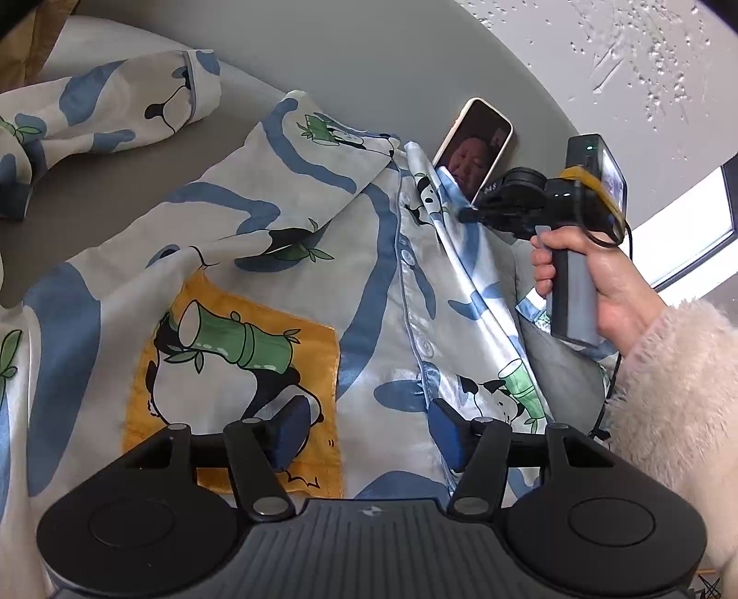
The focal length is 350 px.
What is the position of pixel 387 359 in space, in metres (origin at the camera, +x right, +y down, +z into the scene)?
(0.008, 0.022, 0.203)

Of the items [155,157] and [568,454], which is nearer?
[568,454]

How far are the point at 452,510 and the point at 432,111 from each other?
1.691 ft

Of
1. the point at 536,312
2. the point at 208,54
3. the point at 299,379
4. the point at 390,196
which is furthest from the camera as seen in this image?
the point at 536,312

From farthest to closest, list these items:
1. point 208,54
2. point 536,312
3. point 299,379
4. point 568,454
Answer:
point 536,312 → point 208,54 → point 299,379 → point 568,454

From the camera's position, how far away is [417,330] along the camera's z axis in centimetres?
23.5

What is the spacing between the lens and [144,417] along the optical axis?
4.05 inches

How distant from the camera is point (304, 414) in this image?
127 millimetres

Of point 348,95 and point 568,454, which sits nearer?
point 568,454

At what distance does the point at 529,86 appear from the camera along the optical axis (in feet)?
1.36

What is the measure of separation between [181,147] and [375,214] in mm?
172

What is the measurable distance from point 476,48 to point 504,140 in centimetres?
16.0

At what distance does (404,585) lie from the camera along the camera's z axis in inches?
1.57

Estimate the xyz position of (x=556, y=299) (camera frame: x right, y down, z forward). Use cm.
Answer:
(15.4, -2.0, 25.9)

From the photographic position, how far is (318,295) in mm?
202

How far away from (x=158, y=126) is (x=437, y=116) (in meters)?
0.40

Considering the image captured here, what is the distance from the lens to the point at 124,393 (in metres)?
0.10

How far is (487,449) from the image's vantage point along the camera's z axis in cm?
8.2

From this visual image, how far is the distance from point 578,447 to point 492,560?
5.1 centimetres

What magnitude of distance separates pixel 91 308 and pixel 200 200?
104 mm

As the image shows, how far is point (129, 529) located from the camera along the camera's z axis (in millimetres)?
43

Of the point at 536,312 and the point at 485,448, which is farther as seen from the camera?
the point at 536,312

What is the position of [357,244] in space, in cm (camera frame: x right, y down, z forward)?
(-1.2, -5.9, 25.3)
